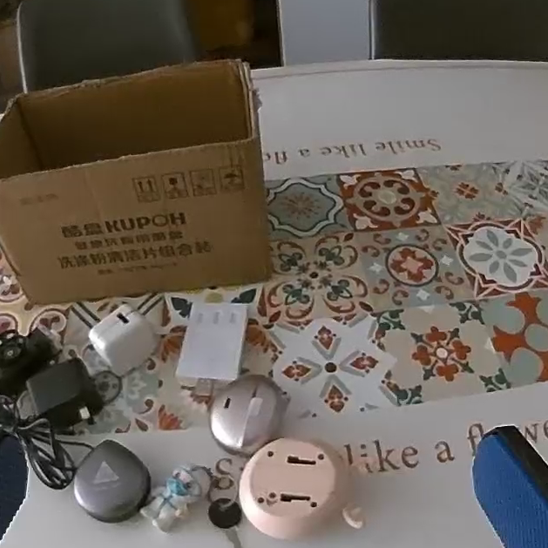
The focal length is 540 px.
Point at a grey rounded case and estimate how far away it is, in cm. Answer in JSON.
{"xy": [110, 478], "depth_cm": 33.9}
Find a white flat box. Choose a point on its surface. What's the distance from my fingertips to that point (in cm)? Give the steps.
Where the fingertips would meet: pixel (254, 427), depth ≈ 12.9 cm
White flat box: pixel (213, 348), depth ≈ 42.2 cm
Ahead = object depth - fingertip depth = 42.2 - 12.9 = 29.3 cm
Right of the fingertips ≈ -3.1 cm
Down from the fingertips ≈ 1.7 cm
Total distance = sqrt(ahead^2 + right^2 + down^2) = sqrt(29.3^2 + (-3.1)^2 + 1.7^2) = 29.5 cm
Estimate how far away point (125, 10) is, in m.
1.001
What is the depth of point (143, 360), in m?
0.435
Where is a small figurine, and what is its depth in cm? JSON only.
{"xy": [175, 496], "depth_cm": 33.4}
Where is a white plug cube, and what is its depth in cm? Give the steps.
Location: (118, 343)
Edge pixels: (99, 360), (148, 320)
Size in pixels = sqrt((148 - 99)^2 + (360 - 320)^2) = 63 px
True size ≈ 4.9 cm
Depth = focal length * true size / size in pixels = 540 * 4.9 / 63 = 42.0 cm
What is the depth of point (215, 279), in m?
0.473
